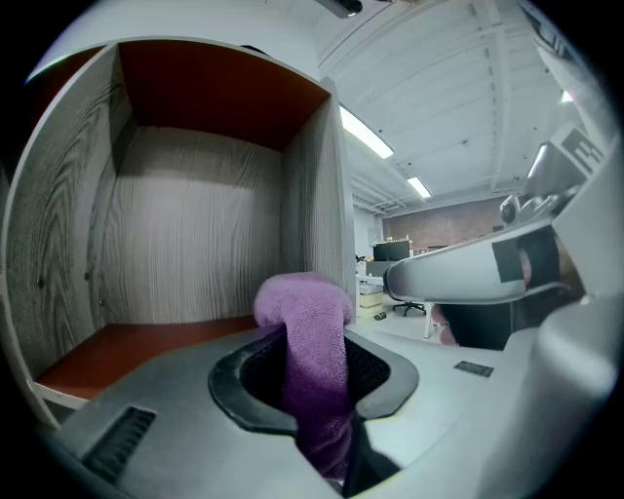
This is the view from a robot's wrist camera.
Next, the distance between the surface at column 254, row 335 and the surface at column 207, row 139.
0.259 metres
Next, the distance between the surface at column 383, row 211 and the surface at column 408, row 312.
3.507 metres
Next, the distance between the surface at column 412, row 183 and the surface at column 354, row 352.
3.489 metres
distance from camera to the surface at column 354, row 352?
0.070 metres
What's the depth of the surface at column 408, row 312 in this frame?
2.420 metres
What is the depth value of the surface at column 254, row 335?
0.073 metres
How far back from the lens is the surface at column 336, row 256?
0.122 metres
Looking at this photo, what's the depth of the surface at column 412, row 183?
2.518 metres
